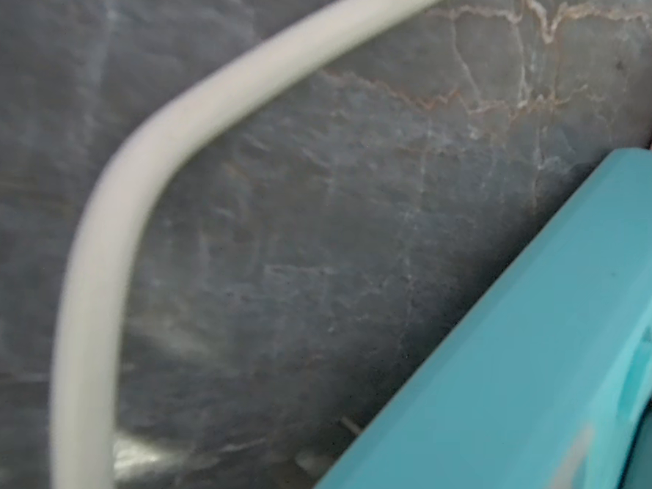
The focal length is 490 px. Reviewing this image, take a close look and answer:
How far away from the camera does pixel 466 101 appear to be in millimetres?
99

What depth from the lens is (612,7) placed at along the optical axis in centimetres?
11.2

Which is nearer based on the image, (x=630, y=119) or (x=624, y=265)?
(x=624, y=265)

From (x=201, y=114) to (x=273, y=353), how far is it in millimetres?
42

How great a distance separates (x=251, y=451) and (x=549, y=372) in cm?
5.9

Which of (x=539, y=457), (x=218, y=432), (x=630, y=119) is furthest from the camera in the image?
(x=630, y=119)

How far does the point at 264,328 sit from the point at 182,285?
0.055ft

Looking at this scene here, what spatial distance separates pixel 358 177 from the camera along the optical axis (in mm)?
93

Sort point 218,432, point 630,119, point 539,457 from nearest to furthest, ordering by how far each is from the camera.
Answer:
point 539,457
point 218,432
point 630,119

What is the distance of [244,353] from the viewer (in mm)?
93

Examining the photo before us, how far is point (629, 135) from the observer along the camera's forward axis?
133 millimetres

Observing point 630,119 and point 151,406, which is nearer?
point 151,406

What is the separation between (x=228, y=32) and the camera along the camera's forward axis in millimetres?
75

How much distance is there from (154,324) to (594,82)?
0.113 metres

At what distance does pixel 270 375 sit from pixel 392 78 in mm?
56

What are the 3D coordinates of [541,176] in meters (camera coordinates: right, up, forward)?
(0.055, 0.016, 0.118)

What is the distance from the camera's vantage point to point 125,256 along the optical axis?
7.7cm

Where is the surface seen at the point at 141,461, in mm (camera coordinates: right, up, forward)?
(-30, -34, 89)

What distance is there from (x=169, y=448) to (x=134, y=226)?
3.8 cm

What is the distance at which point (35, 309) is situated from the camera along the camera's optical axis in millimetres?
75

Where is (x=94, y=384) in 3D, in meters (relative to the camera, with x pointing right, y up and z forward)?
(-0.033, -0.020, 0.081)

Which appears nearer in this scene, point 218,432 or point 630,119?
point 218,432

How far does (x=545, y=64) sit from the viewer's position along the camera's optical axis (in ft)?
0.351
